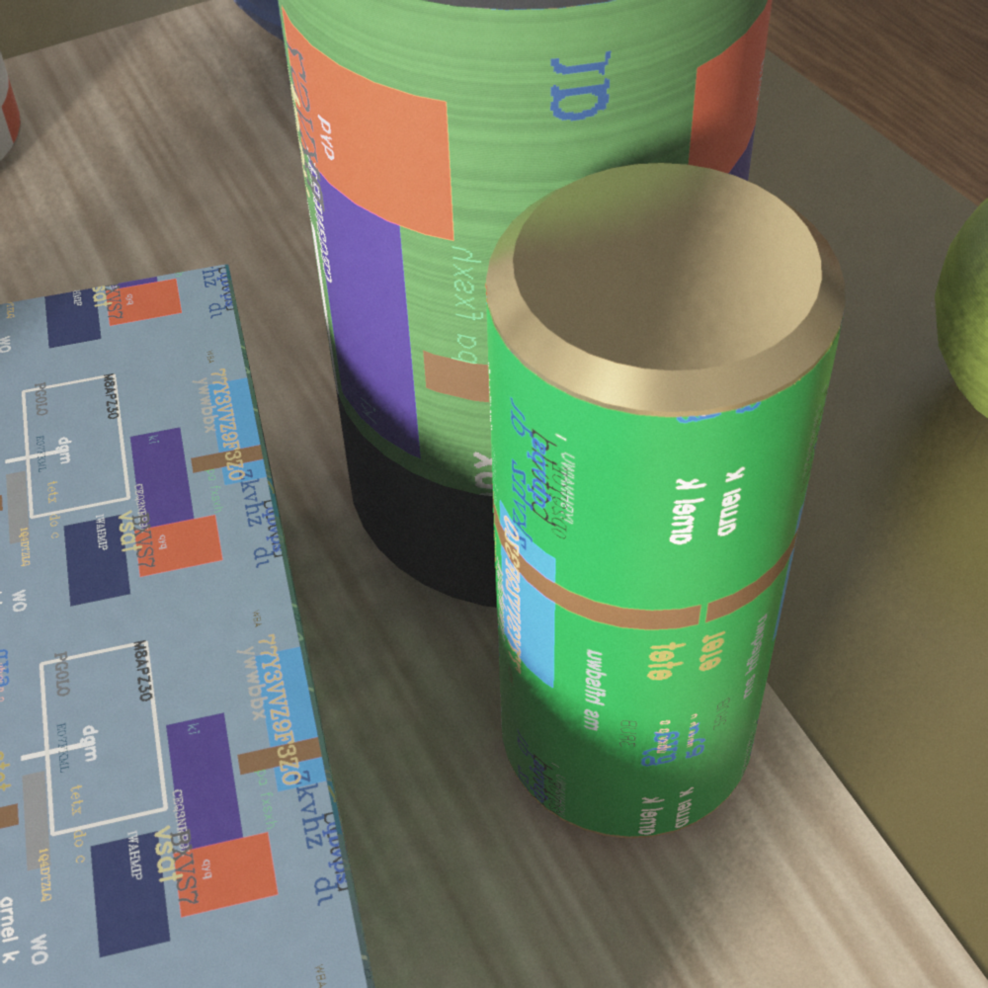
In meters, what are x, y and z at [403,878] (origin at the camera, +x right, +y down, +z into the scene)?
(-0.018, 0.077, 0.307)

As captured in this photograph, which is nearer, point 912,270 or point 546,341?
point 546,341

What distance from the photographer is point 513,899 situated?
30.4 cm

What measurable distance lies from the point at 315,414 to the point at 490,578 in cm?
7.6

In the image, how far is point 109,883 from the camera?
0.754 ft

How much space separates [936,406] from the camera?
387mm

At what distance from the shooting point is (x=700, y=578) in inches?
9.50

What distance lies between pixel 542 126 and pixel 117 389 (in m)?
0.102

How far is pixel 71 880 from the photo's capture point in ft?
0.755

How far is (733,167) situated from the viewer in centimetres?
27.8

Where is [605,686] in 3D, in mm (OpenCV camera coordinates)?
(19, 33, 266)

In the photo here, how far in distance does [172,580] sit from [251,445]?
33 mm

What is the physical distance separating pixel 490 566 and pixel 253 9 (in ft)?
0.687

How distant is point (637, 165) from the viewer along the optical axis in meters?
0.238

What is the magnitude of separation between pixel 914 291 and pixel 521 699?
0.621ft

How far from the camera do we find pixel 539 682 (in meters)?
0.277

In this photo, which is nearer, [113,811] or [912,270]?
[113,811]

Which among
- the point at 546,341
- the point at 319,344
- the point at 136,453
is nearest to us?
the point at 546,341

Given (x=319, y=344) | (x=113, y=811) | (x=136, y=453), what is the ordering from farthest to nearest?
(x=319, y=344) → (x=136, y=453) → (x=113, y=811)

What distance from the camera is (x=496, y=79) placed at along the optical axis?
23.9cm

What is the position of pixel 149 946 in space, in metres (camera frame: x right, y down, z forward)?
(-0.050, 0.066, 0.223)

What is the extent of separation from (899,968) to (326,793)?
125 millimetres
